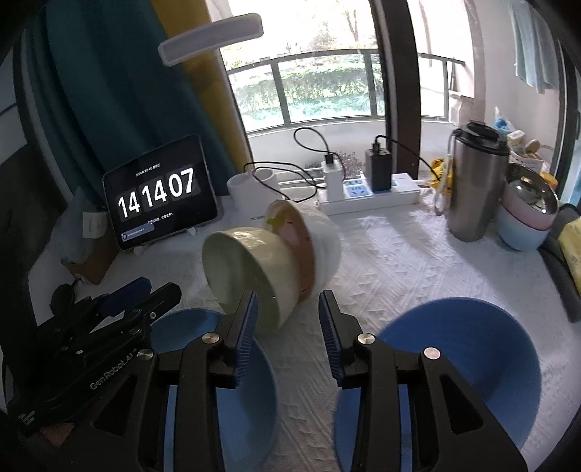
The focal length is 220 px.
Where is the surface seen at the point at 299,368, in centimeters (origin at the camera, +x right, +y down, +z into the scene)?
(1.2, 13.4, 20.1)

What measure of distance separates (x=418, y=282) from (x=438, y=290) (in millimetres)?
28

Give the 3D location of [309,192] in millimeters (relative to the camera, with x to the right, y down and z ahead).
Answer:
(44, -88, 429)

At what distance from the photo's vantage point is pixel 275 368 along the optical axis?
0.204 metres

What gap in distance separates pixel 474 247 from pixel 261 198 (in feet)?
1.192

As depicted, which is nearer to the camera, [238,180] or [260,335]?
[260,335]

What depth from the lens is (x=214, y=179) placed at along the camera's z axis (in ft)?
1.412

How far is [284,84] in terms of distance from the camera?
1512 millimetres

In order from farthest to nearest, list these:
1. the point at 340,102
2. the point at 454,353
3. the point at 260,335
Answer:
the point at 340,102
the point at 260,335
the point at 454,353

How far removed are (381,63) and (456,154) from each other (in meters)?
0.319

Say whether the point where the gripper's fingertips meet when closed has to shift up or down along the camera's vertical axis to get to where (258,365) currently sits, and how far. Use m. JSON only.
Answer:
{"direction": "down", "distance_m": 0.078}

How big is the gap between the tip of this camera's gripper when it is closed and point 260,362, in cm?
8.9

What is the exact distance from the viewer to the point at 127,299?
158 mm

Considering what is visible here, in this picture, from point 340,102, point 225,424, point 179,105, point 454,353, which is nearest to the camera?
point 454,353

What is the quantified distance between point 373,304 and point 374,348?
0.607ft

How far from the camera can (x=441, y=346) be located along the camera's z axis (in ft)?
0.452

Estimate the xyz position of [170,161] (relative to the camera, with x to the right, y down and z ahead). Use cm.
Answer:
(-22.9, -14.9, 37.6)

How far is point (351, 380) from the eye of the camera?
6.5cm

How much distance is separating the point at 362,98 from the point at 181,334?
6.543ft

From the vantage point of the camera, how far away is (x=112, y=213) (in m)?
0.372

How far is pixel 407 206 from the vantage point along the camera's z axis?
1.145 feet

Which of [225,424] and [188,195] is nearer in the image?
[225,424]

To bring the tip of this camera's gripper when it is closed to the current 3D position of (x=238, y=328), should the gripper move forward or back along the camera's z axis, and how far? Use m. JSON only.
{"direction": "back", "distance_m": 0.044}

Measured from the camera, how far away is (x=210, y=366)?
0.067 m

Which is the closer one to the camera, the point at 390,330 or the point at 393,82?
the point at 390,330

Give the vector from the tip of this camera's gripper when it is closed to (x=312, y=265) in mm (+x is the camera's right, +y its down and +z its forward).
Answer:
(22, -11, 72)

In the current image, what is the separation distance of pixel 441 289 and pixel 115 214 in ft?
1.931
